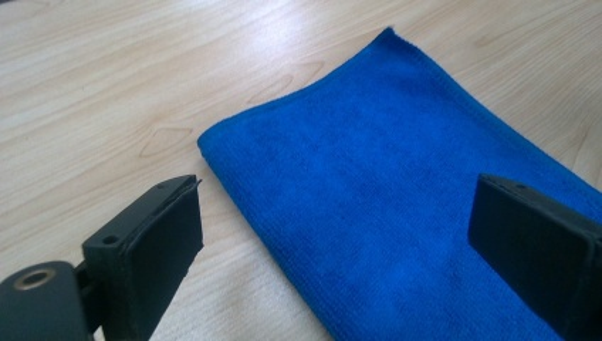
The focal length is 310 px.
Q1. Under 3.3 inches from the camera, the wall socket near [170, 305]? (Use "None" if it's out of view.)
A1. None

Q2. At which pixel can you see the cloth, and how far away, in inches? (Use "None" if it's out of view.)
A2. [398, 192], 6.3 inches

Q3. Estimate depth: the spot at [526, 54]. In inches, please.
A3. approximately 8.9 inches

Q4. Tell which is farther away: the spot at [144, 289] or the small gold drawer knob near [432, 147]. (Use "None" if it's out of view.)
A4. None

